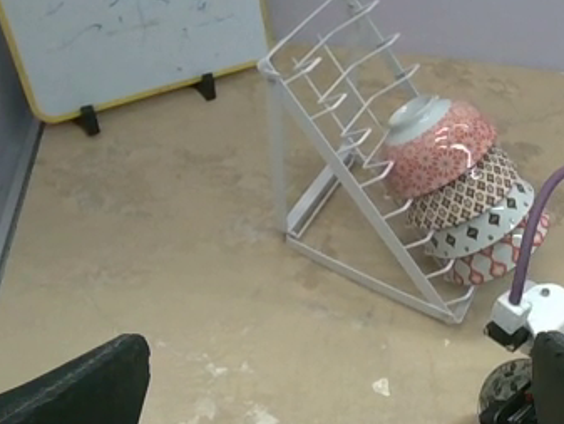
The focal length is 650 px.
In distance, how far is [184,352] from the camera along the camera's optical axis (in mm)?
588

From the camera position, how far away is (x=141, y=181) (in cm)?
71.6

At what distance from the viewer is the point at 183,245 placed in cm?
66.7

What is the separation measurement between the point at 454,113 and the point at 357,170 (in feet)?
0.716

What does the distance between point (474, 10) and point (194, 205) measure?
19.45 inches

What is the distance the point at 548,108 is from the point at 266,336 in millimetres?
557

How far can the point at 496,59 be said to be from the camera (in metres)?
0.954

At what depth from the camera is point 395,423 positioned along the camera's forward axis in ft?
1.832

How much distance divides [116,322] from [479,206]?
13.38 inches

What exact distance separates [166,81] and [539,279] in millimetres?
482

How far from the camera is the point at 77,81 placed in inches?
28.78

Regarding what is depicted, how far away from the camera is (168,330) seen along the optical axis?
60.1 centimetres

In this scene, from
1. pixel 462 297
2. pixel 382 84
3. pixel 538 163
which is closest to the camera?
pixel 462 297

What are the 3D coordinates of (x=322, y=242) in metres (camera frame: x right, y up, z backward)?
(0.043, -0.032, -0.687)

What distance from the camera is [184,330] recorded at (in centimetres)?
60.2

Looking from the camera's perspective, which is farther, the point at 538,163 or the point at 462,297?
the point at 538,163

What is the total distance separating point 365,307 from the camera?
0.636m

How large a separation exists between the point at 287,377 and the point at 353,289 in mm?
120

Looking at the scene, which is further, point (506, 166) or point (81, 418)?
point (506, 166)

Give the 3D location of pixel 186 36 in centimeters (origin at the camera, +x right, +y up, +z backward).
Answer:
(-10.8, 20.4, -78.6)

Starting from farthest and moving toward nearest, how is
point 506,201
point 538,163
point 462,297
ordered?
point 538,163 > point 462,297 > point 506,201

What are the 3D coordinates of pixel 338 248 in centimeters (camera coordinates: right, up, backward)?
(6.1, -3.9, -68.2)

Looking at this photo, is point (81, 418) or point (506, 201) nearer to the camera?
point (81, 418)
